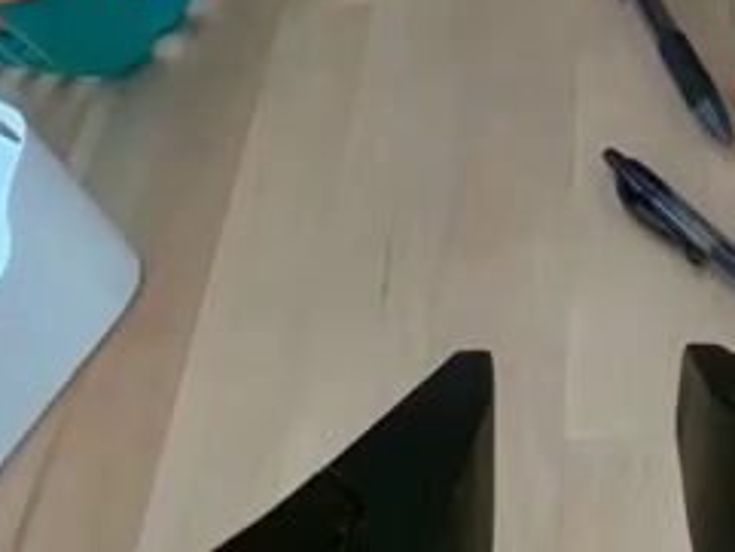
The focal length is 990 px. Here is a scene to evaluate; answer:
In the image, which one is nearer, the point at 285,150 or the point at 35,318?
the point at 35,318

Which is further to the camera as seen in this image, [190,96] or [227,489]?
[190,96]

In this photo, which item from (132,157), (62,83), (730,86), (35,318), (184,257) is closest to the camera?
(730,86)

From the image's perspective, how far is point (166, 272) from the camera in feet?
1.305

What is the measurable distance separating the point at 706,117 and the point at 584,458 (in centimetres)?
12.4

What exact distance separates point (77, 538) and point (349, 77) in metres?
0.204

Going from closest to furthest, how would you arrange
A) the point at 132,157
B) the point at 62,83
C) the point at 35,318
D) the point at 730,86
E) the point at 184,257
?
the point at 730,86 < the point at 35,318 < the point at 184,257 < the point at 132,157 < the point at 62,83

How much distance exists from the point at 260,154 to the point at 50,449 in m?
0.138

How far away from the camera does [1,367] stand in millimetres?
358

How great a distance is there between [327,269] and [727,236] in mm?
141

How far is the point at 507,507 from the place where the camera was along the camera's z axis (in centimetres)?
28.7

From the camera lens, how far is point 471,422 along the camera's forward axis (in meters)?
0.086

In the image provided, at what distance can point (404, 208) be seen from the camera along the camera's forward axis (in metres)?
0.364

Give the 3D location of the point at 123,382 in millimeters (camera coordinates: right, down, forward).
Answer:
(-88, 39, 376)

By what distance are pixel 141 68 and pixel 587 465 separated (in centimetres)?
29.9

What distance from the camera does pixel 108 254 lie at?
0.382 meters

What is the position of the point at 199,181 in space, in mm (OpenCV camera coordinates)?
(-68, -39, 417)

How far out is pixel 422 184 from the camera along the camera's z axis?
366 mm

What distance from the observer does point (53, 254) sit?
1.174ft

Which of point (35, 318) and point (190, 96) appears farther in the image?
point (190, 96)

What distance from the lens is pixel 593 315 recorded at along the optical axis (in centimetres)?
30.8

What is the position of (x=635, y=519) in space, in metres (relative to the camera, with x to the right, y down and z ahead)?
(0.075, 0.067, 0.269)

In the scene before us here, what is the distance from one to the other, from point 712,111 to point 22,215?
23.3 centimetres
